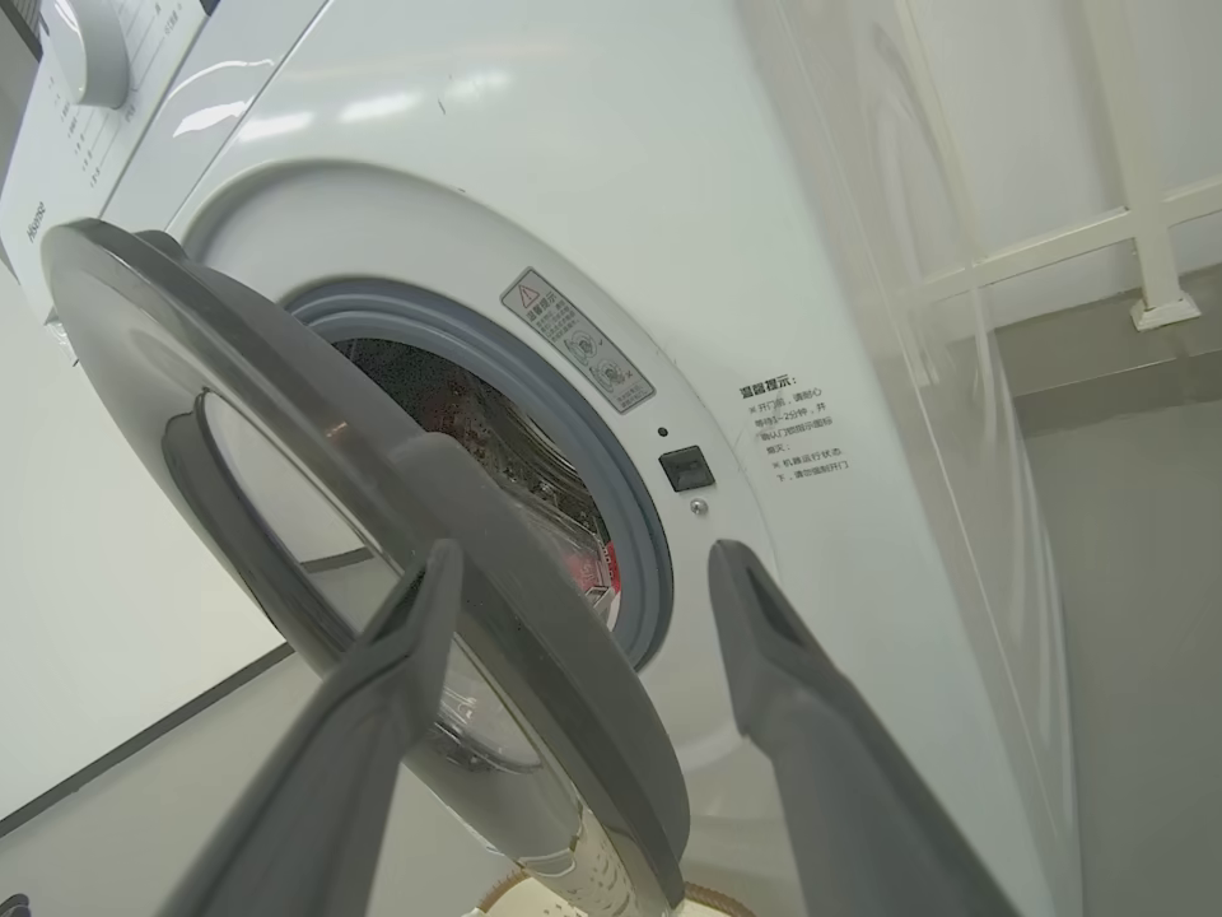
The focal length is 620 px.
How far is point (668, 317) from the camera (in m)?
0.228
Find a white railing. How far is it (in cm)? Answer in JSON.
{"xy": [1158, 208], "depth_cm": 62.6}
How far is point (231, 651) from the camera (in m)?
1.484
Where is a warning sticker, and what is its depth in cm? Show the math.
Location: (542, 307)
Edges: (514, 281), (642, 401)
Size in the image = √((642 - 514)² + (401 - 281)²) = 175 px
Real size ≈ 7.8 cm
Depth = focal length · real size / size in the image = 620 · 7.8 / 175 = 27.6 cm
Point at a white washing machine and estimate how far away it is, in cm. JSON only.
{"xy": [559, 199], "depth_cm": 22.2}
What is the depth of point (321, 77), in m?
0.244
